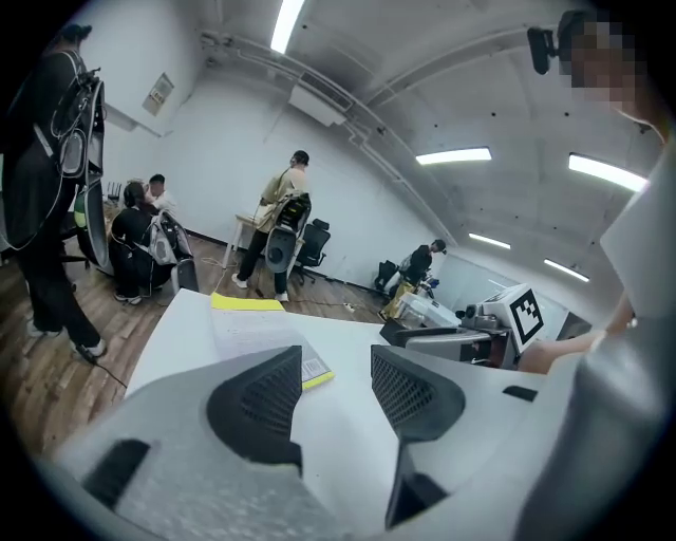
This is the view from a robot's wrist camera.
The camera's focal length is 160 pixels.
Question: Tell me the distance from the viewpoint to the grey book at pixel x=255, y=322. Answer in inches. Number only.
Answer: 12.6

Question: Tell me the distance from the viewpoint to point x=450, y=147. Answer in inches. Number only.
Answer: 87.9

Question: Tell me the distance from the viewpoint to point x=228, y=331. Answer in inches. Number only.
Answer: 10.3

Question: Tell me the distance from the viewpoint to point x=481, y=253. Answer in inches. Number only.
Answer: 167.7

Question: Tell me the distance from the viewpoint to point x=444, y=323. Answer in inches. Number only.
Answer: 63.6

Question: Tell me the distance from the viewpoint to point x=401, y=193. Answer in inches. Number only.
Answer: 151.8

